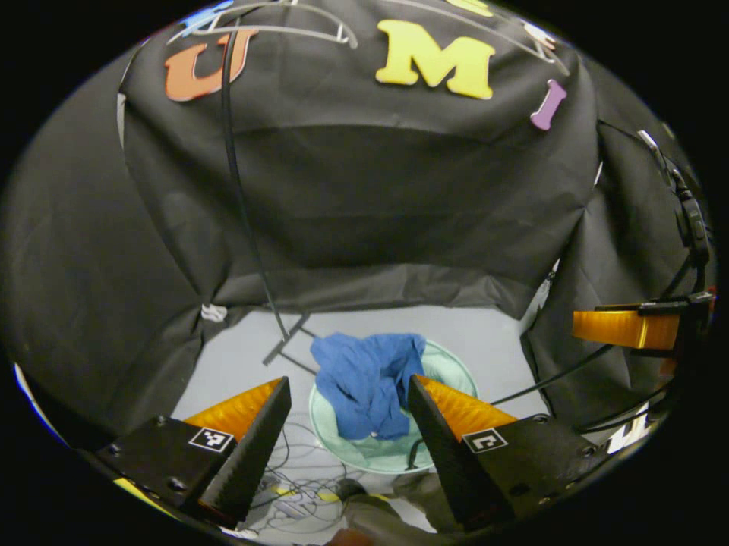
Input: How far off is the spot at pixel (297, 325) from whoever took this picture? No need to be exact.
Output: 107 cm.
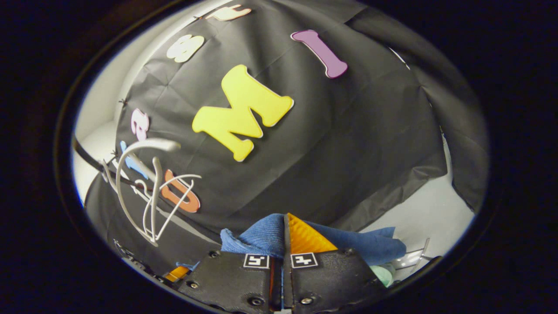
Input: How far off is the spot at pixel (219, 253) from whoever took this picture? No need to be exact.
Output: 6 cm.
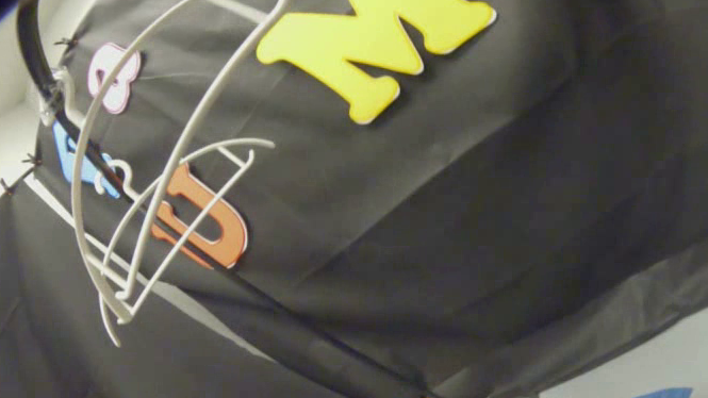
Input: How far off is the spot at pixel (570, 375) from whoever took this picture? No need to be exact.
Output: 79 cm.
